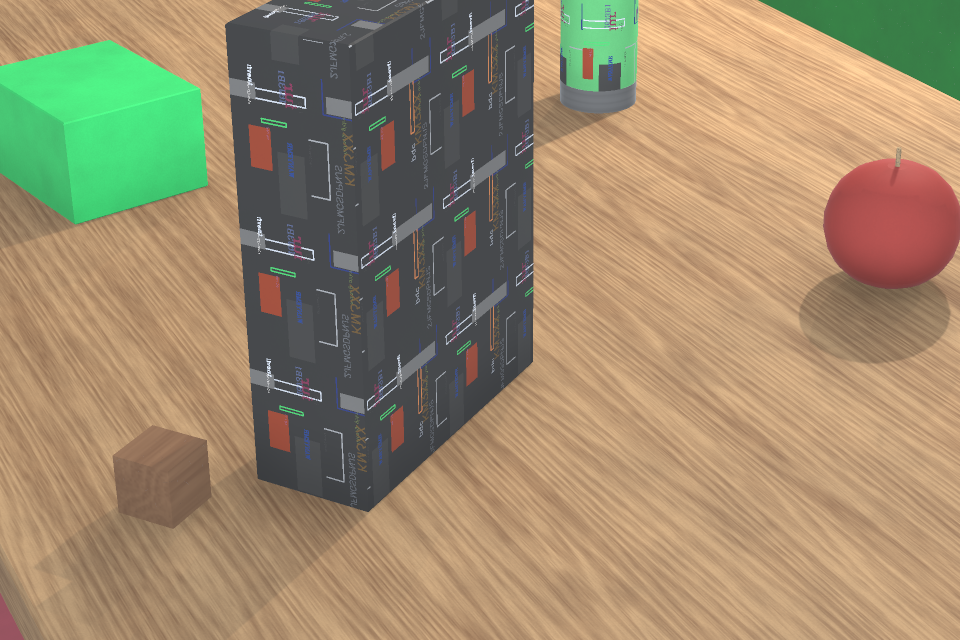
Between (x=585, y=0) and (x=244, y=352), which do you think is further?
(x=585, y=0)

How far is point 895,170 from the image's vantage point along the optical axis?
104.1cm

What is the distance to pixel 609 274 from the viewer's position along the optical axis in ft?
3.561

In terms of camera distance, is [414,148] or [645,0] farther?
[645,0]

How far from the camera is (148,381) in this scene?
98.5 cm

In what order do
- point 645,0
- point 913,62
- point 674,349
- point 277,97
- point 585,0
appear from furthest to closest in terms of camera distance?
point 913,62 → point 645,0 → point 585,0 → point 674,349 → point 277,97

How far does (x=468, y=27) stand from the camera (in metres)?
0.862

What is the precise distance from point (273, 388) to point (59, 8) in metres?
0.705

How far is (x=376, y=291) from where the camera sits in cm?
84.1

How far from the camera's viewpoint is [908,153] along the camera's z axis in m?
1.230

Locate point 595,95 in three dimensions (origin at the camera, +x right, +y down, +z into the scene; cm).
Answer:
(7.4, -14.4, 128.8)

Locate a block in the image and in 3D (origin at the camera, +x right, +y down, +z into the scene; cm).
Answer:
[162,476], at (-13.5, 6.7, 85.8)

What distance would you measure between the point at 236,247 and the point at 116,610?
34.3 cm

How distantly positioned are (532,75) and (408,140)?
0.366ft

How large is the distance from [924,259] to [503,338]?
0.232m

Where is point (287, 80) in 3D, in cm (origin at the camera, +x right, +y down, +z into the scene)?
(-7.7, -9.5, 80.1)

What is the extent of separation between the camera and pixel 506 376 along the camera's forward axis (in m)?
0.973

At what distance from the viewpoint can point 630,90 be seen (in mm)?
1298
